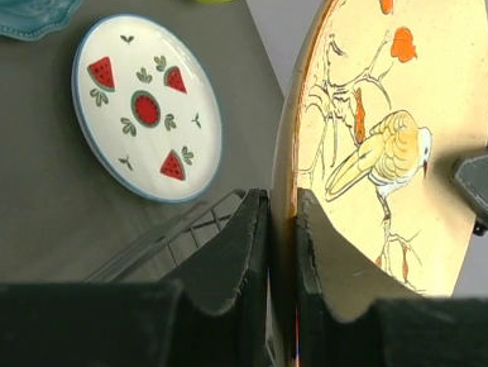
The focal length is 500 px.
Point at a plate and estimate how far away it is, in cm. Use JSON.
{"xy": [147, 105], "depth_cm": 52.5}
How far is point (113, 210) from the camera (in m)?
0.457
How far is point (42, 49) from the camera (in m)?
0.441
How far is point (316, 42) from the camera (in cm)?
13.3
